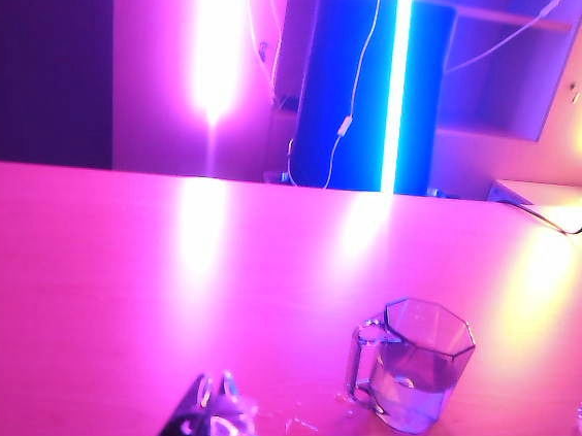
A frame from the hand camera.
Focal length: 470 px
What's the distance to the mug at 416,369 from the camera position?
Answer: Approximately 40.2 centimeters.
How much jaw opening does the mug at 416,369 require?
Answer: Approximately 9.8 centimeters.
